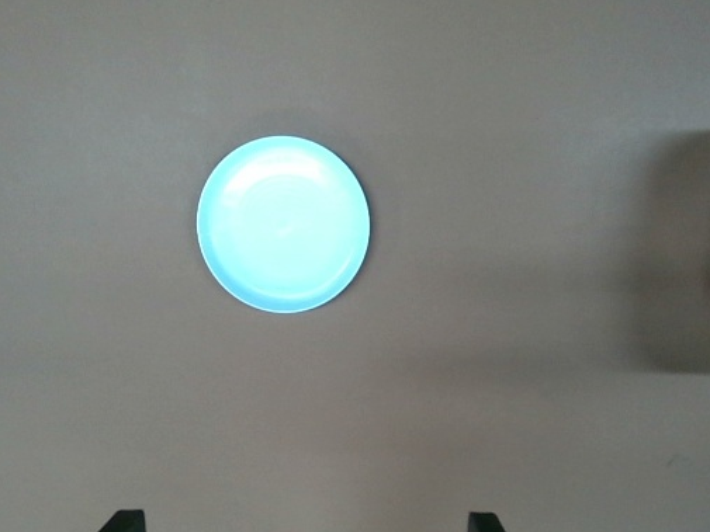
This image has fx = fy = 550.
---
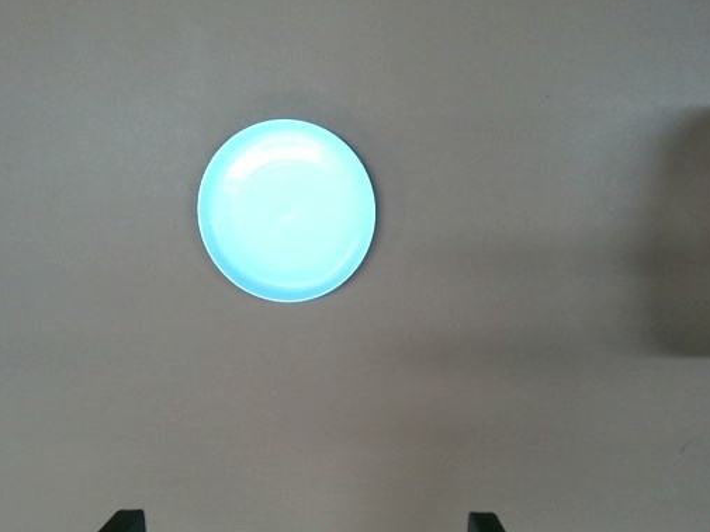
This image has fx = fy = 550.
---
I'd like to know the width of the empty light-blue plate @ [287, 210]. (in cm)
18.5 cm.
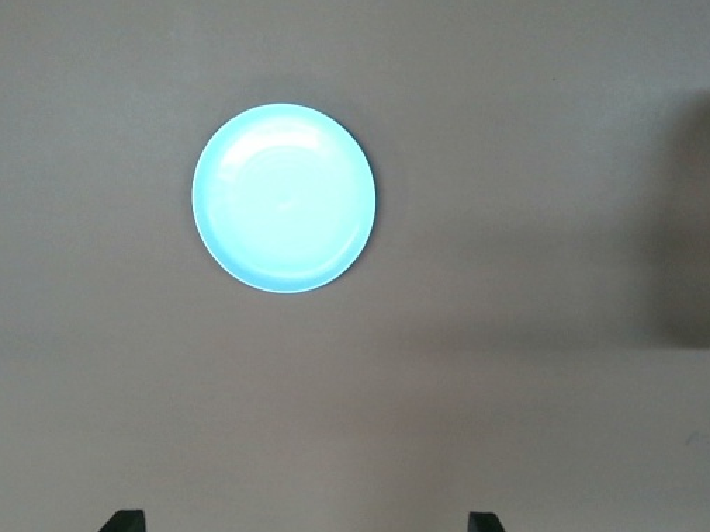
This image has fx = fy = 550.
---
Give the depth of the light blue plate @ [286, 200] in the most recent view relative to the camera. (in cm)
55.6 cm.
